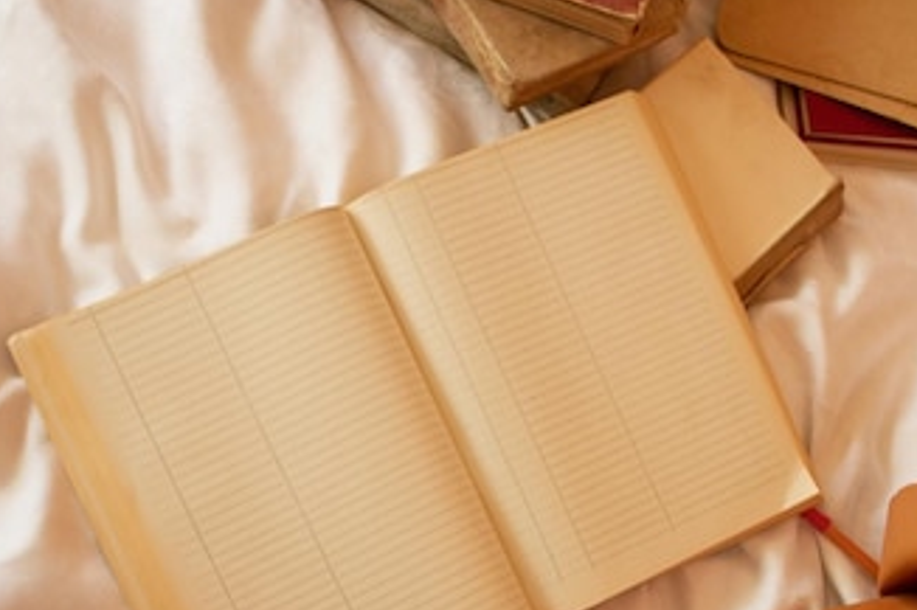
<question>what depth is the yellowed page near (x=274, y=493) at
(in m)</question>
<answer>1.30 meters</answer>
<question>Based on this photo, what's the distance between the yellowed page near (x=274, y=493) and the beige book near (x=417, y=428) in m?</question>
<answer>0.09 meters</answer>
